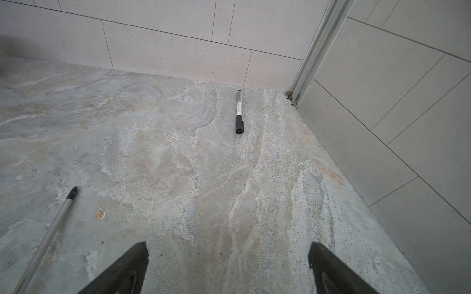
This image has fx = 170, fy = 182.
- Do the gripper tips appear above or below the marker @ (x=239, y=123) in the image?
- below
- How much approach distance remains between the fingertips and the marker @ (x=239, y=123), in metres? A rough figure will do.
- 0.22 m
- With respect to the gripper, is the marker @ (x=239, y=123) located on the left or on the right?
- right
